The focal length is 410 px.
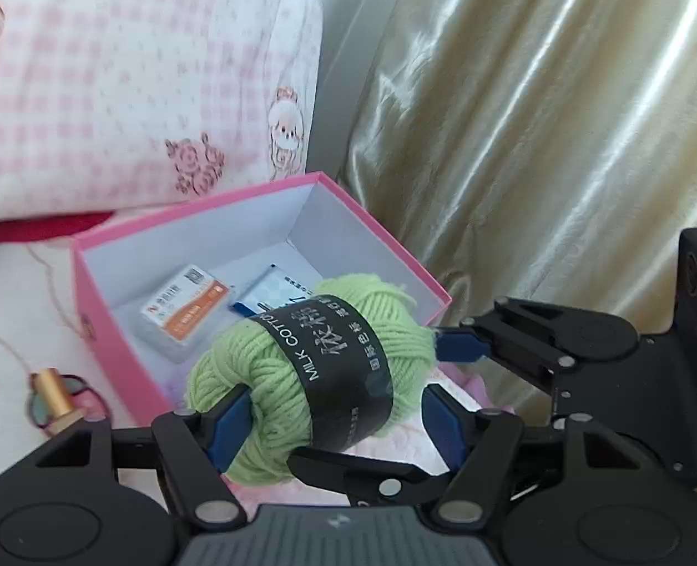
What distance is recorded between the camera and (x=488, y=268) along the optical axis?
782 millimetres

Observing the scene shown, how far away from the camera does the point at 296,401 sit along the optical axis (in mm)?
133

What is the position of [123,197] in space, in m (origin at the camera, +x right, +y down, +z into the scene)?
(-0.248, -0.097, 0.404)

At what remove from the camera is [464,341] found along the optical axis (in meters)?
0.19

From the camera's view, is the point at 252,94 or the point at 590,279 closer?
the point at 252,94

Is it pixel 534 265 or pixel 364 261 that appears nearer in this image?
pixel 364 261

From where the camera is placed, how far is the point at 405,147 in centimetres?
79.0

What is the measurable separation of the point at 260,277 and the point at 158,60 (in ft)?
0.91

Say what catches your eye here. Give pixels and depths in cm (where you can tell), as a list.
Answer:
- black paper band [309, 380]
- brass cylinder [52, 397]: 25.4 cm

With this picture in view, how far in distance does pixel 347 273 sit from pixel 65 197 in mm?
324

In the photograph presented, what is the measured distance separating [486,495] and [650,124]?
0.70 m

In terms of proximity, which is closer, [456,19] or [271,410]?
[271,410]

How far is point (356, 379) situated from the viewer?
145 millimetres

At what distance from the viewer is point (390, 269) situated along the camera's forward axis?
43.9 cm

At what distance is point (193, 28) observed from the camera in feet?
1.30

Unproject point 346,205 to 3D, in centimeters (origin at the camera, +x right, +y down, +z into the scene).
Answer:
(-0.2, -8.4, 44.7)

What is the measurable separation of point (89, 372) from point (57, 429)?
6.9 cm

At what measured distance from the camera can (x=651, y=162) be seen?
0.51m
